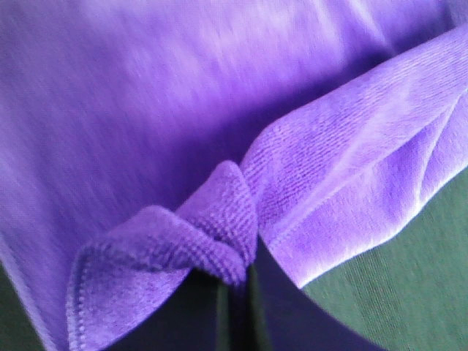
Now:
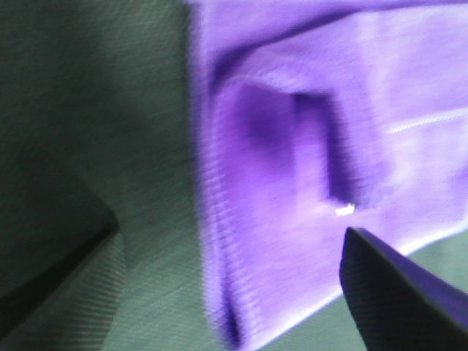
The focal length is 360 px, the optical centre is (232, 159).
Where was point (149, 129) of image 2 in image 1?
out of view
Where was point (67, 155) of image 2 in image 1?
out of view
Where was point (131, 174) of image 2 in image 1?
out of view
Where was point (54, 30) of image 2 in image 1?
out of view
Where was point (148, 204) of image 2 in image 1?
out of view
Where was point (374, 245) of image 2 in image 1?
on the gripper
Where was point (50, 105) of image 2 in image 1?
out of view
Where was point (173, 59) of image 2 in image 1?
out of view
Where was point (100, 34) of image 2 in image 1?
out of view
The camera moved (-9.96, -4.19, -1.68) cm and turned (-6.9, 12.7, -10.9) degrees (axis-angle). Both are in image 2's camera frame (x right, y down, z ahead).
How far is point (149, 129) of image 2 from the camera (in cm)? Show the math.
Same point in image 1: out of view, so can't triangulate
Depth by eye ≈ 11.8 cm
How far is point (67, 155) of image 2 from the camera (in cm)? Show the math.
Same point in image 1: out of view, so can't triangulate
Depth by eye ≈ 10.6 cm
